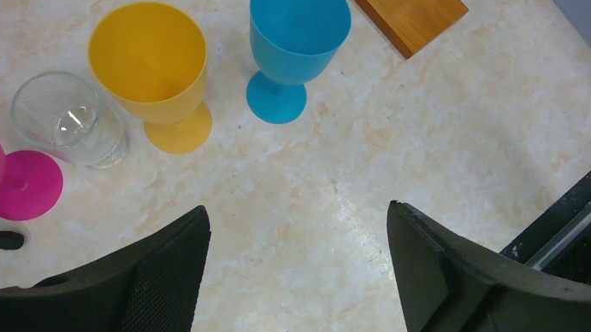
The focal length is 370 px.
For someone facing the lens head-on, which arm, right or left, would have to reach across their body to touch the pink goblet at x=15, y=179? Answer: Left.
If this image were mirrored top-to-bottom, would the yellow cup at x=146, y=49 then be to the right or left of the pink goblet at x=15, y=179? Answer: Right.
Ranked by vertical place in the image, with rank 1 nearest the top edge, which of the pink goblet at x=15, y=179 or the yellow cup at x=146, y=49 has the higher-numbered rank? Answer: The pink goblet.
